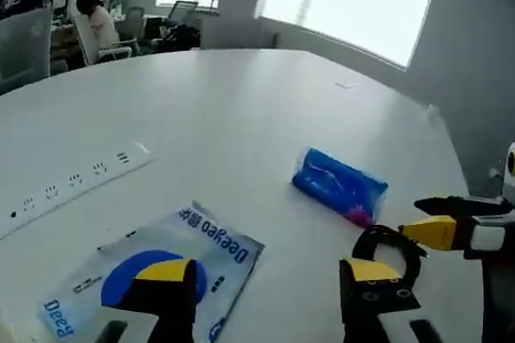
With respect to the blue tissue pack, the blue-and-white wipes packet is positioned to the left in the frame.
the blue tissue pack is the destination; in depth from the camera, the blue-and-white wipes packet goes farther
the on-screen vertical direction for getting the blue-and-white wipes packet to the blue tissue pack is up
